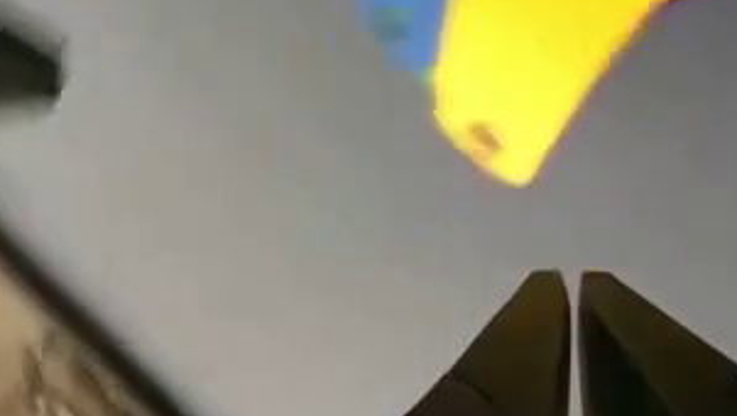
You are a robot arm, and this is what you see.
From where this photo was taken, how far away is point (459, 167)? Maybe 27.9 cm.
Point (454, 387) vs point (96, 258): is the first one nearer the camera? Yes.
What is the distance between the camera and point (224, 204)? Roughly 39.1 cm.
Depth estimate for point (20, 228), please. I'd say 57.5 cm.
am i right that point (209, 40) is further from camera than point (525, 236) Yes.
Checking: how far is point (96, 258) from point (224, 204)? Approximately 16.6 cm.
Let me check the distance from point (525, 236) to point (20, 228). About 41.3 cm.
